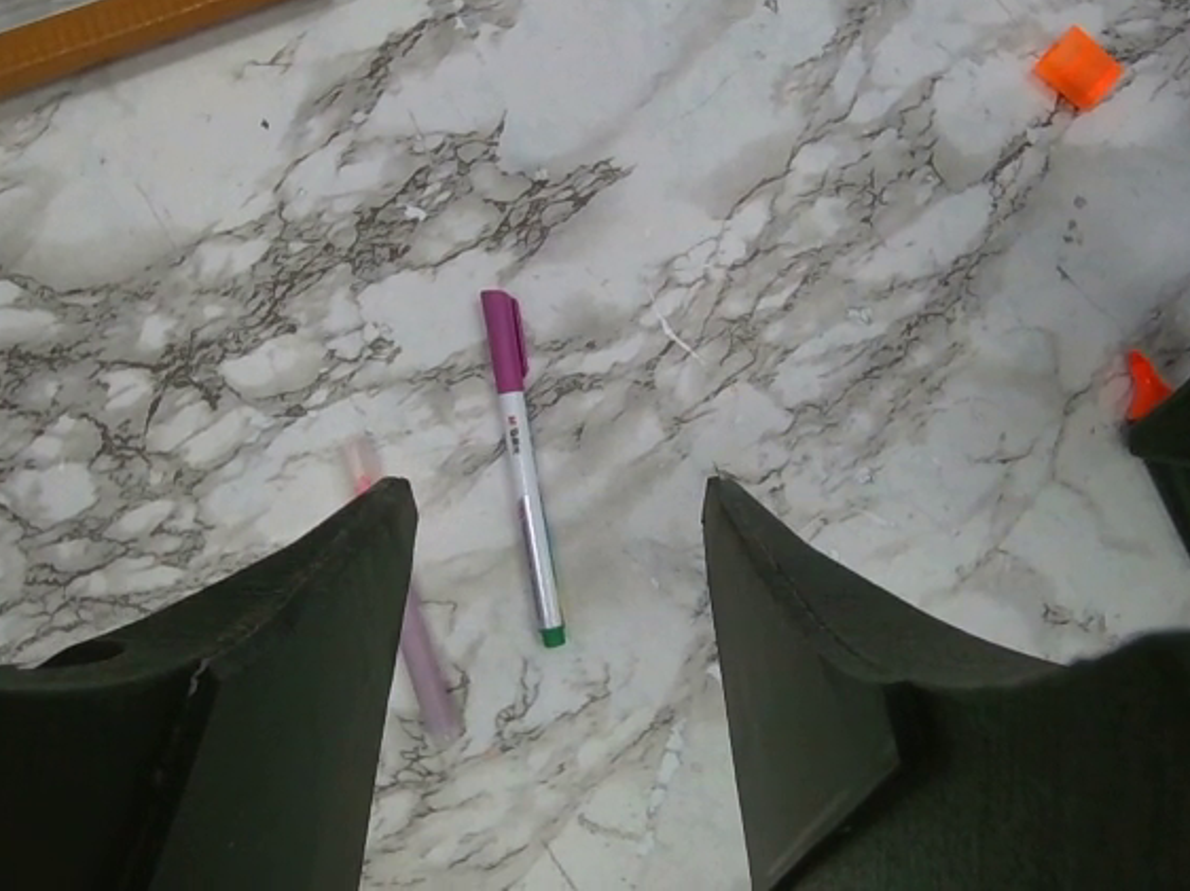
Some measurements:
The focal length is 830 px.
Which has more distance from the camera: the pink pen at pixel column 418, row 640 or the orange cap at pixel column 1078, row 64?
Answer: the orange cap
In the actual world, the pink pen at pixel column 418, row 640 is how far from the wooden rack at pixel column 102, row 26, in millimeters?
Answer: 263 mm
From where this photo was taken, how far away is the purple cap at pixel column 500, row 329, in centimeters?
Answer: 32.8 cm
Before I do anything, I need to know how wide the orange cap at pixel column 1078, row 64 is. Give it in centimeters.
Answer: 3.4 cm
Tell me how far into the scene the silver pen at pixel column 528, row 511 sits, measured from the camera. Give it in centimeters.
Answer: 32.7 cm
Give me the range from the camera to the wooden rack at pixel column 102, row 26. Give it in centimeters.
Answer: 31.3 cm
